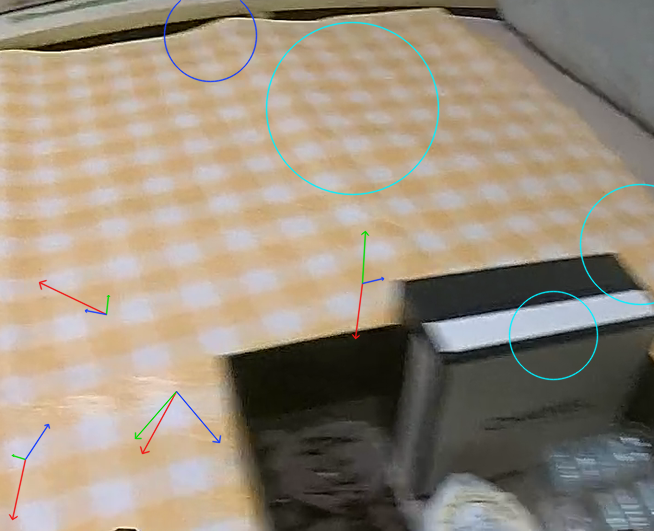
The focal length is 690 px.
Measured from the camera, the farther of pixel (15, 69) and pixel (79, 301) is pixel (15, 69).
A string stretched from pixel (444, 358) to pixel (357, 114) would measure 36.5 cm.
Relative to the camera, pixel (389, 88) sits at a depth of 62.4 cm.
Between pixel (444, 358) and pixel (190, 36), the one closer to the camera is pixel (444, 358).
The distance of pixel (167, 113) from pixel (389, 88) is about 20.4 cm.
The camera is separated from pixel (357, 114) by 58.1 cm.
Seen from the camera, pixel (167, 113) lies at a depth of 56.2 cm.
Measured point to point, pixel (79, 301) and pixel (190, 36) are 37.2 cm apart.
